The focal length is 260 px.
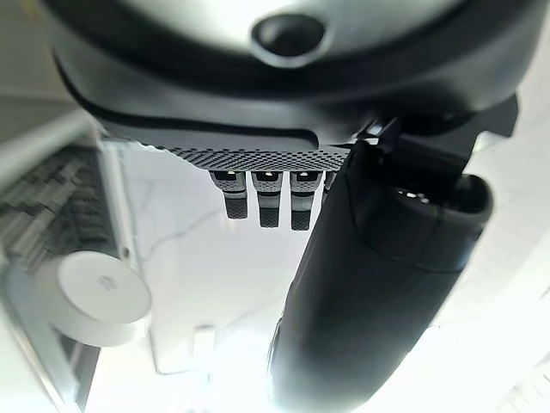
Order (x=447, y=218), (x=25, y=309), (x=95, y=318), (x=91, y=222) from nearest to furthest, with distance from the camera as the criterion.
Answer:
(x=447, y=218) < (x=25, y=309) < (x=95, y=318) < (x=91, y=222)

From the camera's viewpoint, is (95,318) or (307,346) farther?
(95,318)

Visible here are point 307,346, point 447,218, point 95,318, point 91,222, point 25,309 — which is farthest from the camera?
point 91,222

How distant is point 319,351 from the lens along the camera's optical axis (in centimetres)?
7.2

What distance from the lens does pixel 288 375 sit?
0.271ft

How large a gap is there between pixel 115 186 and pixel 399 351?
1.922 ft

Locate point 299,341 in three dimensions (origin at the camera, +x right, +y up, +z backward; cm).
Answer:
(0.4, -3.5, -7.4)

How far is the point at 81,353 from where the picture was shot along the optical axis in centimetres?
36.4

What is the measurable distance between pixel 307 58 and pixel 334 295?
2.00 inches

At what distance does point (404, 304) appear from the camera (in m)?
0.061

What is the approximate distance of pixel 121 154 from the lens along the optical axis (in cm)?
59.9

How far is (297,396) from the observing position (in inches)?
3.33

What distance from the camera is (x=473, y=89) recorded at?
0.046 meters

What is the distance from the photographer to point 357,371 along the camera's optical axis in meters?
0.074

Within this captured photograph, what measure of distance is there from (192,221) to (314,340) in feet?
2.373

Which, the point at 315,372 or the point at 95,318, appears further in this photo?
the point at 95,318

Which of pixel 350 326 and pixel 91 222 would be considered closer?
pixel 350 326

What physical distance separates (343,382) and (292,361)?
1.6cm

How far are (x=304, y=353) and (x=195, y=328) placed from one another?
100.3cm

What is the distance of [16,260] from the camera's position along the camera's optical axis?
21.3cm

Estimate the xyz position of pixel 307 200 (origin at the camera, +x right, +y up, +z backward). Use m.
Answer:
(0.015, 0.012, -0.179)

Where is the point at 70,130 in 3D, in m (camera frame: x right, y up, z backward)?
(-0.283, 0.115, -0.339)
